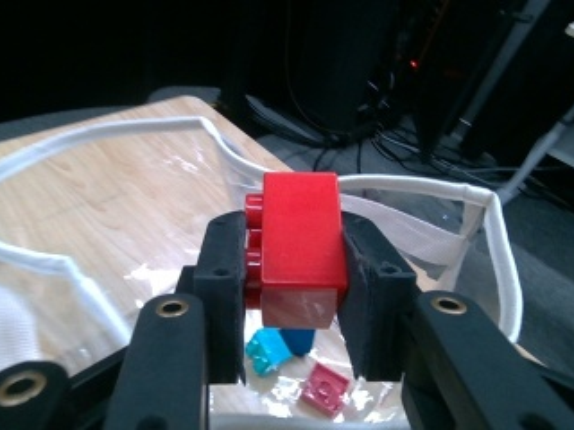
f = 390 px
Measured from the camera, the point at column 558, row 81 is 1.64 m away.
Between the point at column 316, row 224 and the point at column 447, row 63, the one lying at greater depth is the point at column 447, row 63.
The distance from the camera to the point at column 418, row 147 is 1.87 m.
